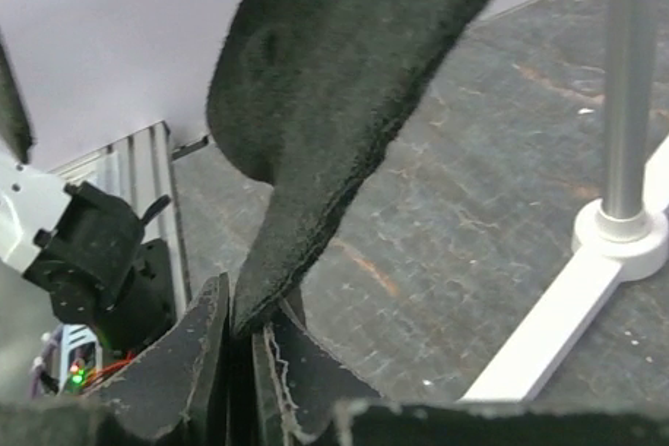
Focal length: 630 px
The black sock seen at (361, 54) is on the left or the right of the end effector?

right

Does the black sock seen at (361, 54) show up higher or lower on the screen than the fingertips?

higher

